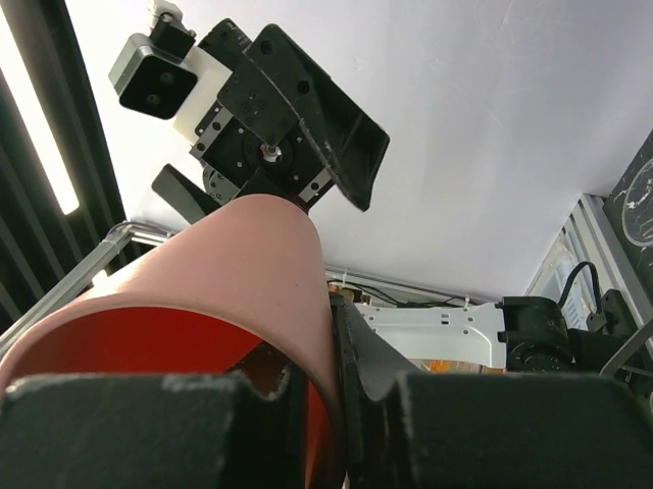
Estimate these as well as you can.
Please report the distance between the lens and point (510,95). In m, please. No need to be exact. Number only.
0.59
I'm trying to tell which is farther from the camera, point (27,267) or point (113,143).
point (27,267)
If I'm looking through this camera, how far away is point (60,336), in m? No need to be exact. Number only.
0.10
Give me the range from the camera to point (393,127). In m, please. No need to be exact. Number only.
0.66
